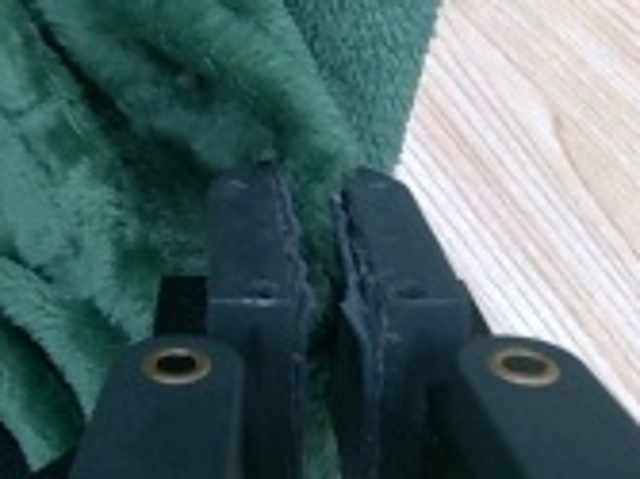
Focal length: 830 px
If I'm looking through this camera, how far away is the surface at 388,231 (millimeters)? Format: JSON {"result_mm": 89}
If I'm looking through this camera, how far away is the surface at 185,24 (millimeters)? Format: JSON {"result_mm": 94}
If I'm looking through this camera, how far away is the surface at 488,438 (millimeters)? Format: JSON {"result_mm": 67}
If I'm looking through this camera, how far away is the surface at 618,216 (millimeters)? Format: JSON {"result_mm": 215}
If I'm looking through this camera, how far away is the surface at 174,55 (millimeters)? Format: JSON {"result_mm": 99}
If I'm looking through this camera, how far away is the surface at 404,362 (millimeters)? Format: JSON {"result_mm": 80}
